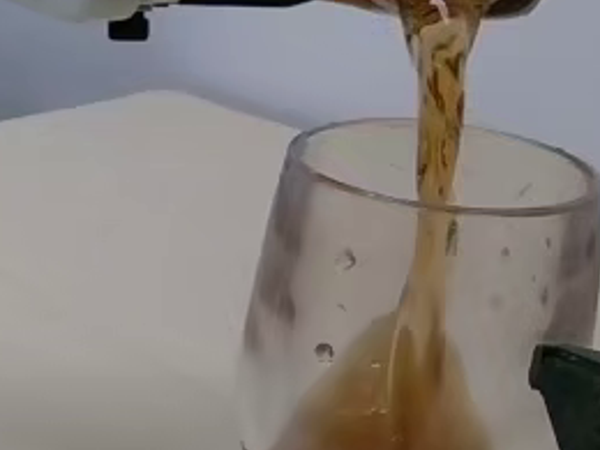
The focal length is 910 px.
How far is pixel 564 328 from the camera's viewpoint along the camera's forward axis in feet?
0.624

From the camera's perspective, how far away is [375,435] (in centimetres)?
18.8

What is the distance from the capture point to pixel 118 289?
0.510m

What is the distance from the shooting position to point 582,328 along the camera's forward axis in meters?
0.197

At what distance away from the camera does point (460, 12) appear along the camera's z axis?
0.636ft

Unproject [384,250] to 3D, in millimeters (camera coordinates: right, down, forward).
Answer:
(15, 5, 177)

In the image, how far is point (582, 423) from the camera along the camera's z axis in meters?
0.100

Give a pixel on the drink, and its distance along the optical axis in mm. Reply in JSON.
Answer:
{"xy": [432, 107], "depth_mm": 199}

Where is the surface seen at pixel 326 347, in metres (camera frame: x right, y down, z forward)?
(0.005, 0.025, 0.188)

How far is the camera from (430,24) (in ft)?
0.636

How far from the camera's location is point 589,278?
0.640 feet
